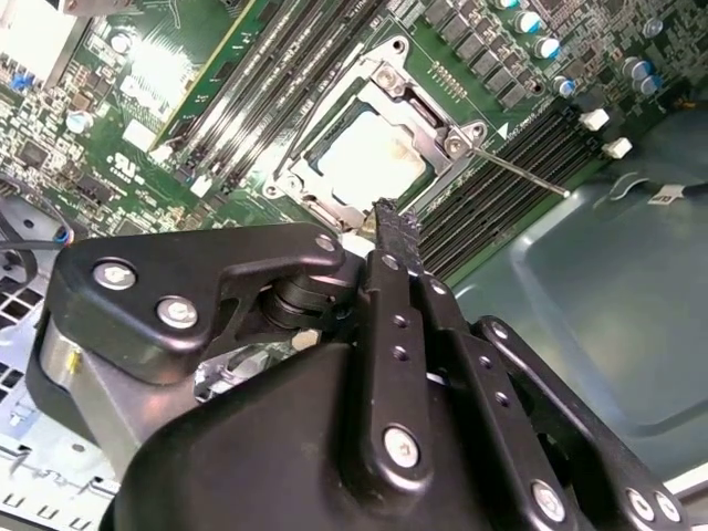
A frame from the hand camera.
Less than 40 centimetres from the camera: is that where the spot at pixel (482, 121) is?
Yes
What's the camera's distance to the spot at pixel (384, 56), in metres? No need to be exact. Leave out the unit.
0.20
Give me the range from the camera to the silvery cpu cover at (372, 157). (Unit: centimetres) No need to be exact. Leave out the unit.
21
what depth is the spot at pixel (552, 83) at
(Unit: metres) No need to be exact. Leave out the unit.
0.20
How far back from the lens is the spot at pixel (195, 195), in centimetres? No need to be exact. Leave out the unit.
23
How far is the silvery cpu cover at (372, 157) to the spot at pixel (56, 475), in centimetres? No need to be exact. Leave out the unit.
23
